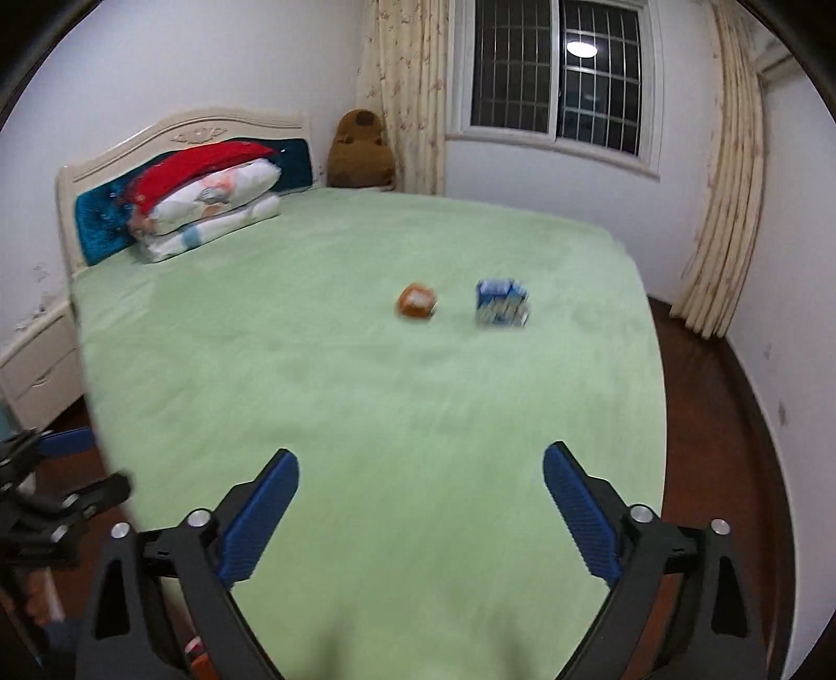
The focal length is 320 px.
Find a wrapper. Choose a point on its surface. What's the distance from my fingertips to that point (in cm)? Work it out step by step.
Where the fingertips would meet: at (423, 451), depth: about 12.9 cm
Wrapper: at (417, 300), depth: about 46.2 cm
Ahead = object depth - fingertip depth = 46.2 - 12.9 = 33.3 cm
Right of the fingertips: about -0.6 cm
Down from the fingertips: about -12.6 cm
Straight-line distance = sqrt(ahead^2 + right^2 + down^2) = sqrt(33.3^2 + (-0.6)^2 + (-12.6)^2) = 35.6 cm
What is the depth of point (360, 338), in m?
0.419
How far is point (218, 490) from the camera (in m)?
0.217
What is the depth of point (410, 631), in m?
0.147
